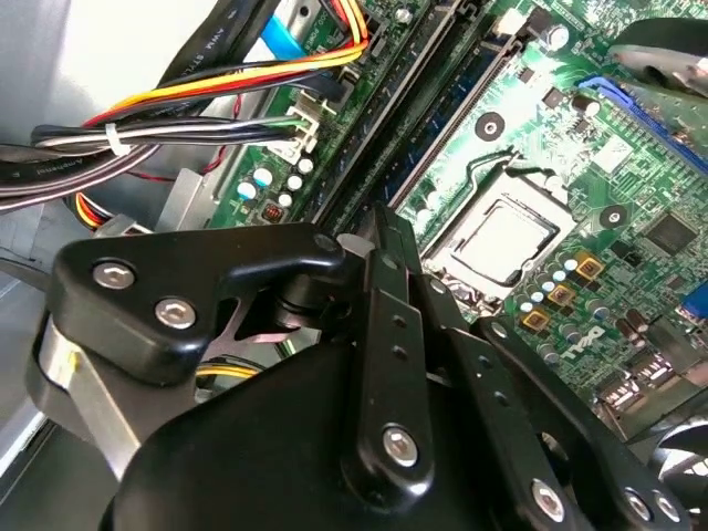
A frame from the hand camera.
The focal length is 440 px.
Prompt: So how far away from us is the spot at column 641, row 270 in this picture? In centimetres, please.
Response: 21.3

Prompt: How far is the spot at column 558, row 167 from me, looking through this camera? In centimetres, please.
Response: 18.6

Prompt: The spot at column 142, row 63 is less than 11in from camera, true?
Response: Yes.

